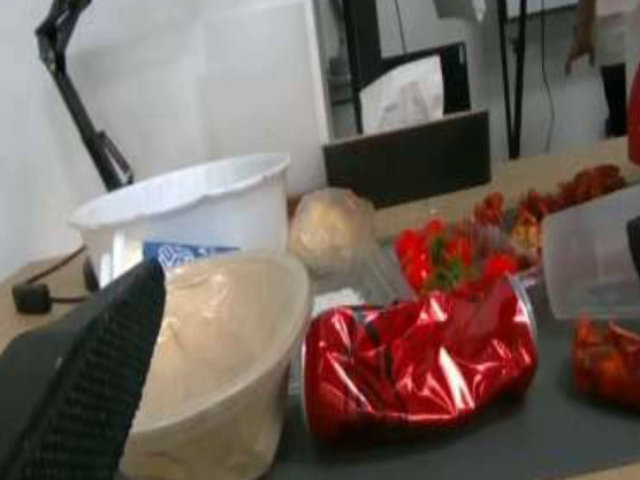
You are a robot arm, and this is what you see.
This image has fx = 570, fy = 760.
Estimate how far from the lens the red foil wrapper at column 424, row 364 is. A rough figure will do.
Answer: 32 centimeters.
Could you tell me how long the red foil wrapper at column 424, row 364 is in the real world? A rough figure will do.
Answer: 13 centimeters.
